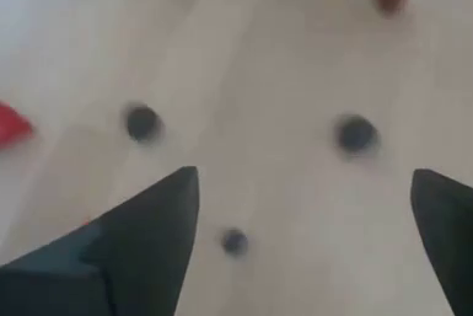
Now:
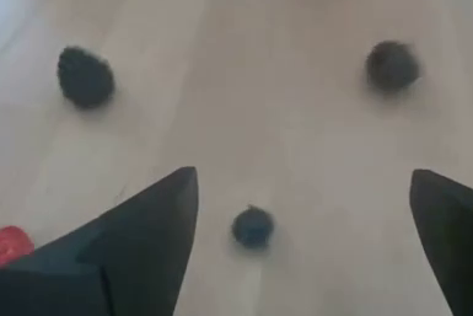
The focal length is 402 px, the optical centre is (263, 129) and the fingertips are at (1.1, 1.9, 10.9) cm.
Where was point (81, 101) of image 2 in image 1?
[135, 135]
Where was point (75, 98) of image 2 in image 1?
[132, 133]
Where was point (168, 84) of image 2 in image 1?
[196, 126]
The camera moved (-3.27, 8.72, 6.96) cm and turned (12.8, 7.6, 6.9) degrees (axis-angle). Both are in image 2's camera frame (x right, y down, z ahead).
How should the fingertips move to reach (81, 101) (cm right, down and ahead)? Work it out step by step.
In image 1: (135, 135)
Lens distortion: small
With the camera's turn undone = (135, 135) rotated by (-12.8, -7.6, -6.9) degrees = (75, 250)
Shift in y = 250 - 101 = 149 px
Pixels from centre = 250 - 129 = 121 px
Depth = (focal length * move down - pixels from centre * move ahead) / shift = (402 * 8.72 - 121 * 6.96) / 149 = (3505.44 - 842.16) / 149 = 2663.28 / 149 = 17.9 cm
Right of the camera = (x - centre x) * depth / focal length = (81 - 263) * 17.9 / 402 = -8.1 cm
Down from the camera = (y - centre y) * depth / focal length = (101 - 129) * 17.9 / 402 = -1.2 cm
Offset = (right, down, depth) - fingertips = (-8.1, -1.2, 17.9) - (1.1, 1.9, 10.9) = (-9.2, -3.1, 7.0) cm
Between the fingers? no
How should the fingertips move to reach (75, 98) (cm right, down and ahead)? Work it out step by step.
In image 1: (132, 133)
Lens distortion: small
With the camera's turn undone = (132, 133) rotated by (-12.8, -7.6, -6.9) degrees = (72, 248)
Shift in y = 248 - 98 = 150 px
Pixels from centre = 248 - 129 = 119 px
Depth = (focal length * move down - pixels from centre * move ahead) / shift = (402 * 8.72 - 119 * 6.96) / 150 = (3505.44 - 828.24) / 150 = 2677.2 / 150 = 17.8 cm
Right of the camera = (x - centre x) * depth / focal length = (75 - 263) * 17.8 / 402 = -8.3 cm
Down from the camera = (y - centre y) * depth / focal length = (98 - 129) * 17.8 / 402 = -1.4 cm
Offset = (right, down, depth) - fingertips = (-8.3, -1.4, 17.8) - (1.1, 1.9, 10.9) = (-9.4, -3.3, 6.9) cm
Between the fingers? no
